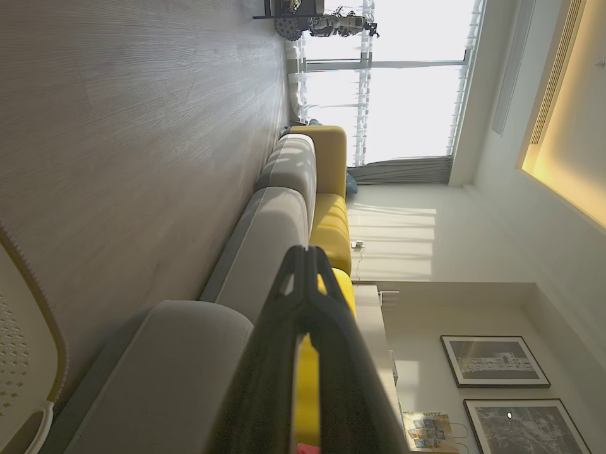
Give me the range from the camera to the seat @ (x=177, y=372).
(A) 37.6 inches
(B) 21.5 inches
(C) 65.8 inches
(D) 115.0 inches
B
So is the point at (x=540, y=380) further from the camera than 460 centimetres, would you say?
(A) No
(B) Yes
A
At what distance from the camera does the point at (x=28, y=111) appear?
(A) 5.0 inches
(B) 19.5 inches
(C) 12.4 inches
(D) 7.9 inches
B
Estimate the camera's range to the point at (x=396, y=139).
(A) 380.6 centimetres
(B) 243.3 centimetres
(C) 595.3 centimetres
A
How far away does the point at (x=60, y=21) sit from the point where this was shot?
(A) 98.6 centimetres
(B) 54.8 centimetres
B
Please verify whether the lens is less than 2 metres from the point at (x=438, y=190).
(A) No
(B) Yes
A
